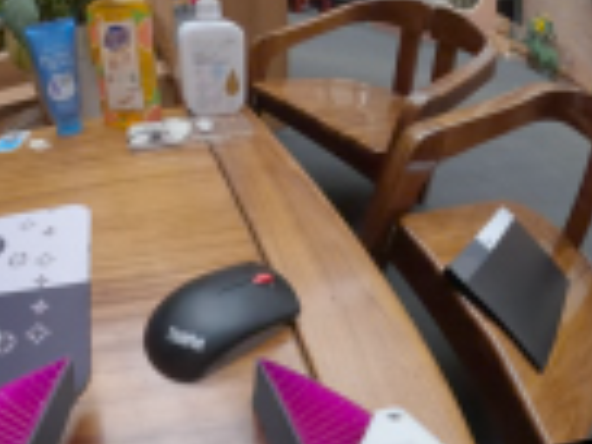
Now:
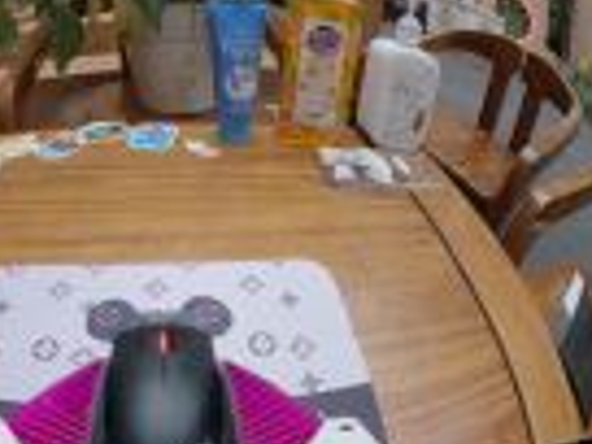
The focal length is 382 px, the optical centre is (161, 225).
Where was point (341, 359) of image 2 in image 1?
[72, 265]
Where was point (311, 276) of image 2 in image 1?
[72, 214]
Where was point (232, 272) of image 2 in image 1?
[18, 219]
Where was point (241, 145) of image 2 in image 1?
[73, 136]
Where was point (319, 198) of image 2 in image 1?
[115, 162]
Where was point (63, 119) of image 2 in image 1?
out of view
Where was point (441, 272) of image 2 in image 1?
[209, 200]
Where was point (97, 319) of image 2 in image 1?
out of view
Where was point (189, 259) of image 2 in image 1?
out of view
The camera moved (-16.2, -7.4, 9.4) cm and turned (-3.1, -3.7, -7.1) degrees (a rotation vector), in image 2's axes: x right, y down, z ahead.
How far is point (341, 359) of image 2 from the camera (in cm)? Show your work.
In image 1: (72, 265)
Lens distortion: too large to triangulate
Estimated depth: about 20.3 cm
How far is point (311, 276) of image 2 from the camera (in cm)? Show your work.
In image 1: (72, 214)
Lens distortion: too large to triangulate
Estimated depth: about 25.7 cm
